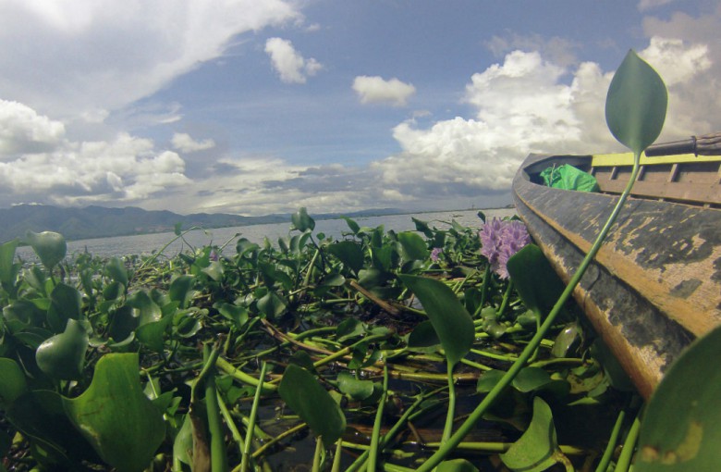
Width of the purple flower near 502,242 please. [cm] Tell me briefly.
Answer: Close to 9.7 cm.
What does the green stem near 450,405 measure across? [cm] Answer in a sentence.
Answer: I'd put it at 0.8 cm.
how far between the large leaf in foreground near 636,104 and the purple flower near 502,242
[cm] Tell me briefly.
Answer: Looks like 44.1 cm.
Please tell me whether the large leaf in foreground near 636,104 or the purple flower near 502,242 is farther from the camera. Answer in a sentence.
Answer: The purple flower is further.
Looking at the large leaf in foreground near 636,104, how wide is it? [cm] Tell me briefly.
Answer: About 8.2 cm across.
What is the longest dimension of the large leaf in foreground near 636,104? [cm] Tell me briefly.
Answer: Estimated 13.8 cm.
